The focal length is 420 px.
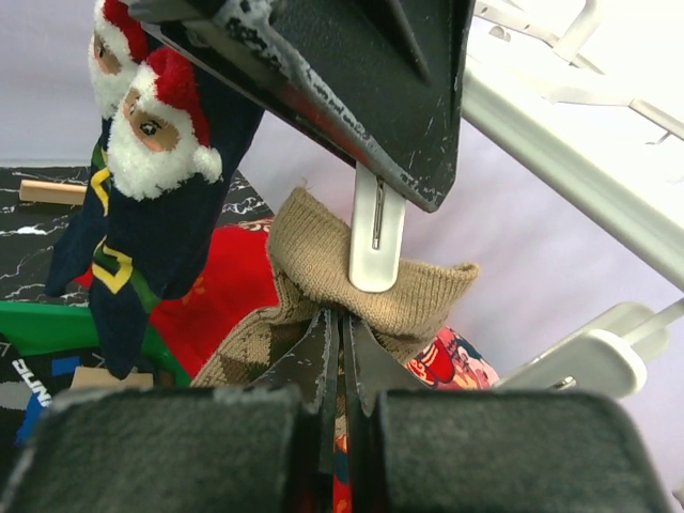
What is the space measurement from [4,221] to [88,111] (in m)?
0.217

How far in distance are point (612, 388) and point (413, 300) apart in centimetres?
5.7

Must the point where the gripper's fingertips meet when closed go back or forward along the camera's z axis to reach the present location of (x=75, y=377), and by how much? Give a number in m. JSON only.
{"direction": "forward", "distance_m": 0.226}

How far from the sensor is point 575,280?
551 mm

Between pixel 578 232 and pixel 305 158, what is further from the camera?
pixel 305 158

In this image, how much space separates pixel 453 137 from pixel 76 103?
2.152 feet

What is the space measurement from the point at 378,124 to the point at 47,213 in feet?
1.894

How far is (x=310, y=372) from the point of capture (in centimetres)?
8.7

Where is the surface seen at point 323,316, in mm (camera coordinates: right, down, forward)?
(-7, 17, 128)

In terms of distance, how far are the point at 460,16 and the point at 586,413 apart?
0.092 metres

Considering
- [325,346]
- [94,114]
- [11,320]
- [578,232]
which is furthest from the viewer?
[94,114]

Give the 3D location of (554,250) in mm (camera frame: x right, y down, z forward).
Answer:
(278, -14, 557)

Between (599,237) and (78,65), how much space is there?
28.23 inches

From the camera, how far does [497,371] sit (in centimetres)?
63.2

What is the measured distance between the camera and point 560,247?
55.2 centimetres

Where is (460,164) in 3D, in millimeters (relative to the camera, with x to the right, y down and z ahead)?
(164, -140, 602)

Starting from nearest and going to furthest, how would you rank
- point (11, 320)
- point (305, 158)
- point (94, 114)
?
point (11, 320) → point (94, 114) → point (305, 158)

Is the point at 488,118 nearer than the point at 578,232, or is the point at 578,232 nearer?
the point at 488,118

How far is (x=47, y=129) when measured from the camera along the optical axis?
1.914 feet

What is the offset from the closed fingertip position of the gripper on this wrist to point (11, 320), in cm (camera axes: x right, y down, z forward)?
(-29.5, 3.3, 21.7)

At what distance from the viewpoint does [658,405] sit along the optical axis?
1.741ft

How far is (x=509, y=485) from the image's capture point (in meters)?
0.029

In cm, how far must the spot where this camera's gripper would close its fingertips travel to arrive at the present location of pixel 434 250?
52.0

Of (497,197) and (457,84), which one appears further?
(497,197)

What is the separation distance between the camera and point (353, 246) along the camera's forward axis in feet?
0.406

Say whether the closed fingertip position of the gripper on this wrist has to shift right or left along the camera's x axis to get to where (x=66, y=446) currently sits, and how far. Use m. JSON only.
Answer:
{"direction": "left", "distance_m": 0.019}

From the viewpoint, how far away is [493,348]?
0.630 m
